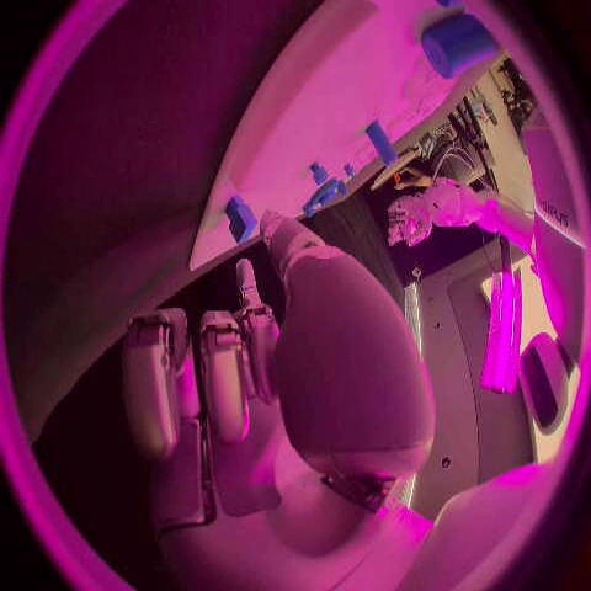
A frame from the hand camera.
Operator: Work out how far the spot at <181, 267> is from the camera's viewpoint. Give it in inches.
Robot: around 6.1 inches
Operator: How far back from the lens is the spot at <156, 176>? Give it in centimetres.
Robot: around 5.9 centimetres
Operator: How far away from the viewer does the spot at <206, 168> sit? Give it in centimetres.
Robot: around 8.1 centimetres
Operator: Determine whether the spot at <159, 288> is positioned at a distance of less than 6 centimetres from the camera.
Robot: no
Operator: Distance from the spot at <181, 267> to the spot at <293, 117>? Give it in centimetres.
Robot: around 15.6 centimetres
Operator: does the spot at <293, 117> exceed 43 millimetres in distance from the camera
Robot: yes
